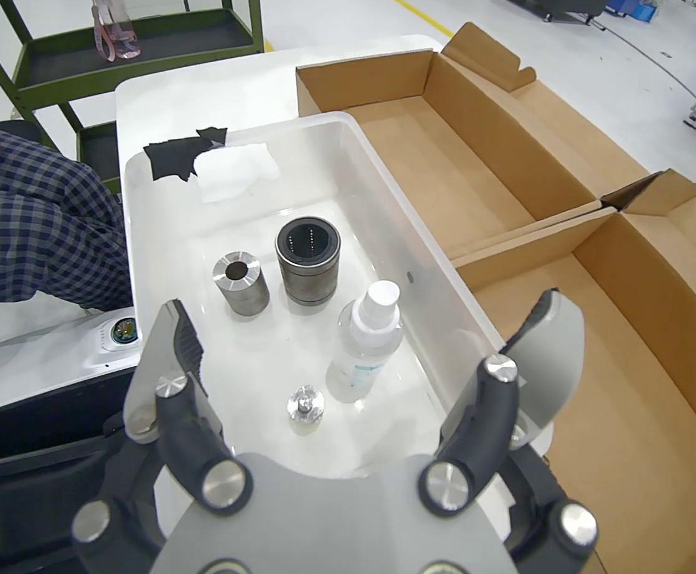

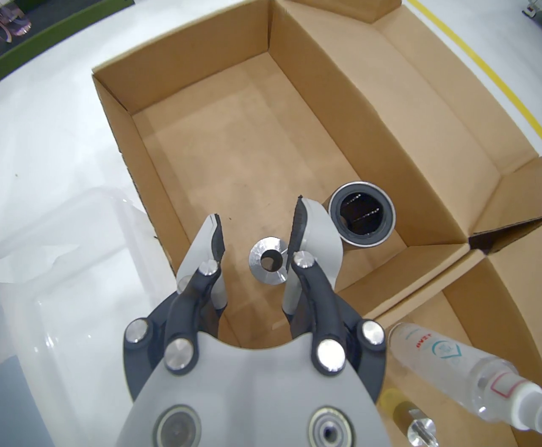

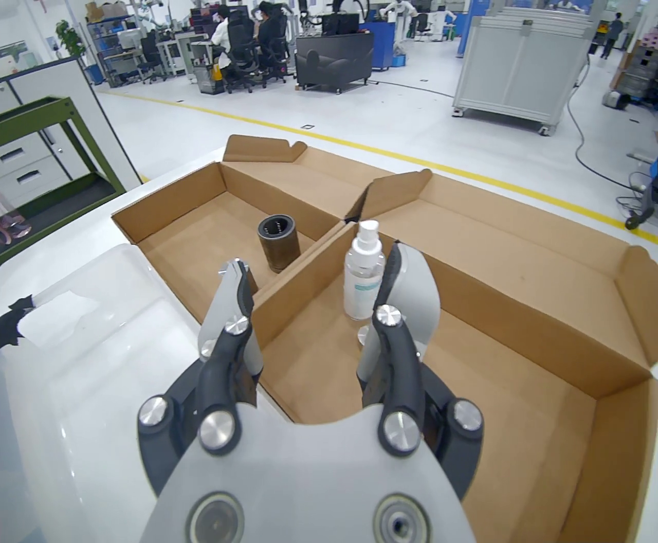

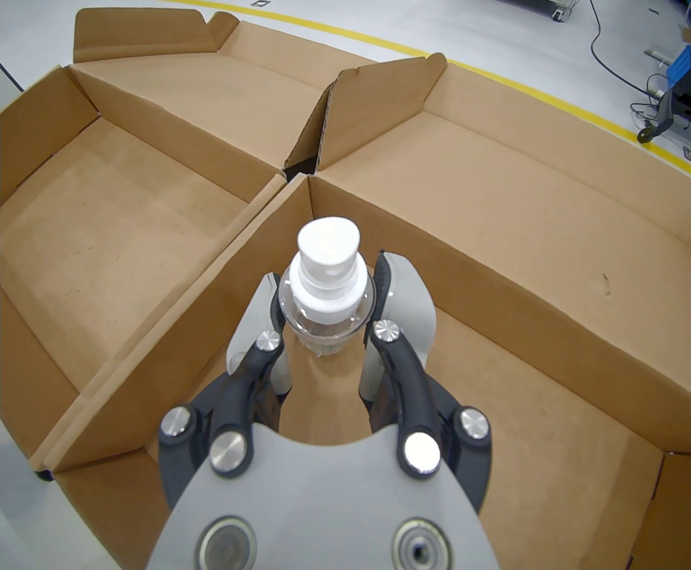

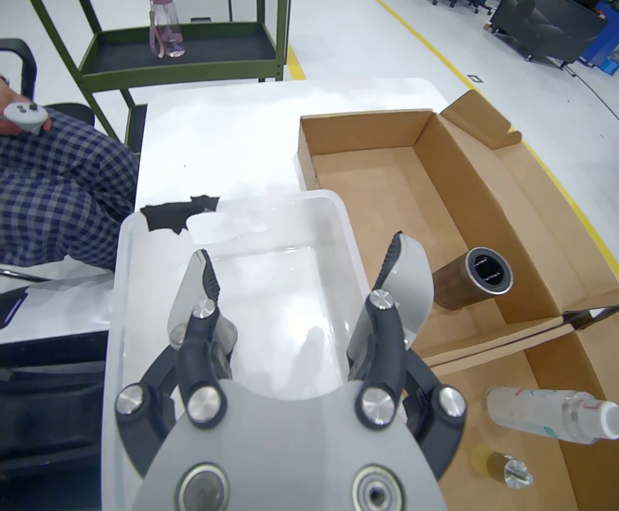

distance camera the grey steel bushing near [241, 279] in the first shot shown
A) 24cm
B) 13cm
A) 24cm
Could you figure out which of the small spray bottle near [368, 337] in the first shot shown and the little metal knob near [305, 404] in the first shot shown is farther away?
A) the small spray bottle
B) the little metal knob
B) the little metal knob
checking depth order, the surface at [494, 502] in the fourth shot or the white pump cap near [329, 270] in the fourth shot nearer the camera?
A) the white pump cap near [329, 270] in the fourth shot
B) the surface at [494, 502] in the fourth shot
A) the white pump cap near [329, 270] in the fourth shot
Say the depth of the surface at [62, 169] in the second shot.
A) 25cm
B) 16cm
A) 25cm
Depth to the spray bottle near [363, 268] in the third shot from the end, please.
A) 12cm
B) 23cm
B) 23cm
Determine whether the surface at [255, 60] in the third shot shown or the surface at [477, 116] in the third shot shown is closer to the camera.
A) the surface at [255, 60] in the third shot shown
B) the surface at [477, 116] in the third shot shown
B) the surface at [477, 116] in the third shot shown
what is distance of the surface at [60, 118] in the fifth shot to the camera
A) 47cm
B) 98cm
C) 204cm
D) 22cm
A) 47cm
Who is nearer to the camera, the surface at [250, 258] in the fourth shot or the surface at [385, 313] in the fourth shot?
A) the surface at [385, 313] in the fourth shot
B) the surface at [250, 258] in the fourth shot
A) the surface at [385, 313] in the fourth shot
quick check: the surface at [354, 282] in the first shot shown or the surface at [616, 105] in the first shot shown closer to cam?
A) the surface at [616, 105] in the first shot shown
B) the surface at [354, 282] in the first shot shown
B) the surface at [354, 282] in the first shot shown
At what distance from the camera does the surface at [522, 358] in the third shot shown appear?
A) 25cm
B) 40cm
A) 25cm
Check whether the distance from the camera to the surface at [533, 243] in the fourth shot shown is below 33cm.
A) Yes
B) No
A) Yes
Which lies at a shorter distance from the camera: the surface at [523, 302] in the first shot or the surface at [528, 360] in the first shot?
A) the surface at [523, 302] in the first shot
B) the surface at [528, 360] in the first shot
B) the surface at [528, 360] in the first shot
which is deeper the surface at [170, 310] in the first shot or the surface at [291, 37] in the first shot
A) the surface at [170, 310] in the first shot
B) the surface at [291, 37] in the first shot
B) the surface at [291, 37] in the first shot
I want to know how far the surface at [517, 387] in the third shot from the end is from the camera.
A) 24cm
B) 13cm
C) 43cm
A) 24cm
